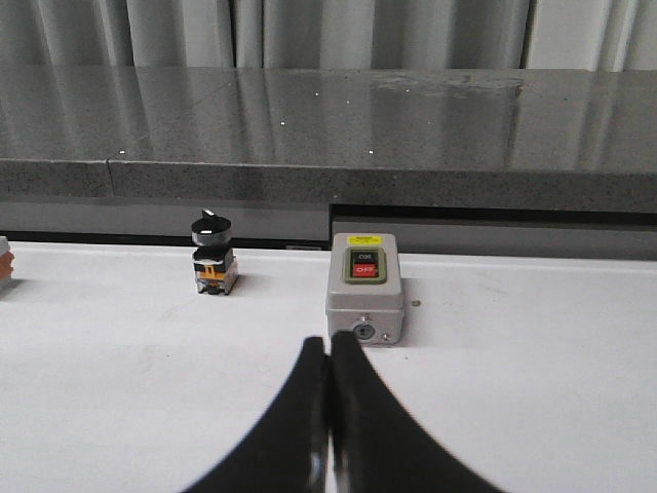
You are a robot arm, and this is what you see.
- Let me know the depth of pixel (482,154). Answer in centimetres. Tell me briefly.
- It's 52.4 cm away.
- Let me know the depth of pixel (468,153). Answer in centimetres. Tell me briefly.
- It's 52.8 cm away.
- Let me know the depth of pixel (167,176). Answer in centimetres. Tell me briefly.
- It's 50.6 cm away.
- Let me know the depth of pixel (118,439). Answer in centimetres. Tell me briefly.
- It's 31.9 cm away.
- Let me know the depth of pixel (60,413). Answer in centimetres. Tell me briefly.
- It's 33.8 cm away.
